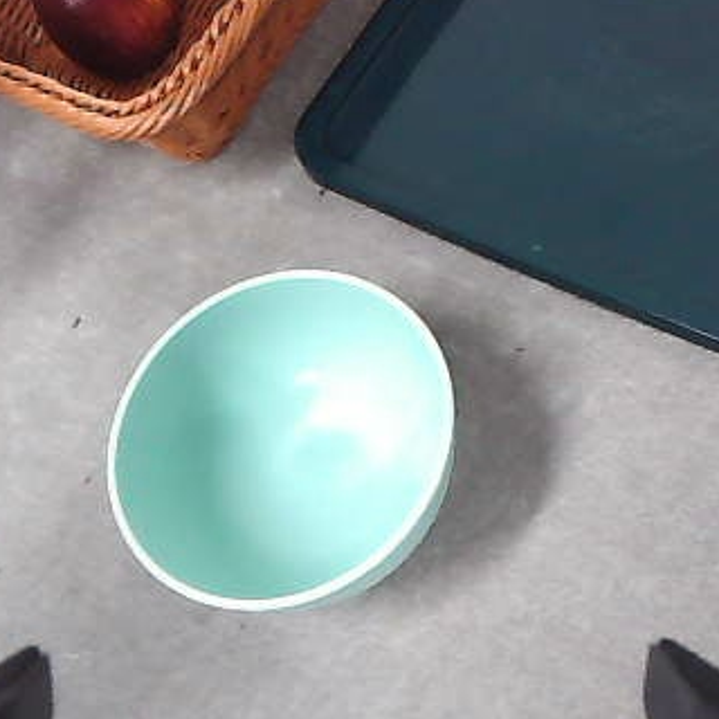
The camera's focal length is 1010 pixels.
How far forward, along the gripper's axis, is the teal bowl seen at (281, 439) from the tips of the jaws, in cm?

The approach depth from the fingertips to the teal bowl seen at (281, 439) is about 25.6 cm.

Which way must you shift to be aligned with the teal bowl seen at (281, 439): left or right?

The side of the gripper that the teal bowl seen at (281, 439) is on is the left.

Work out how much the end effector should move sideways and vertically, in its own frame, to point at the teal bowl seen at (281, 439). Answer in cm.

In the gripper frame, pointing the fingers straight at the teal bowl seen at (281, 439) calls for a shift of 2.6 cm to the left and 7.0 cm down.

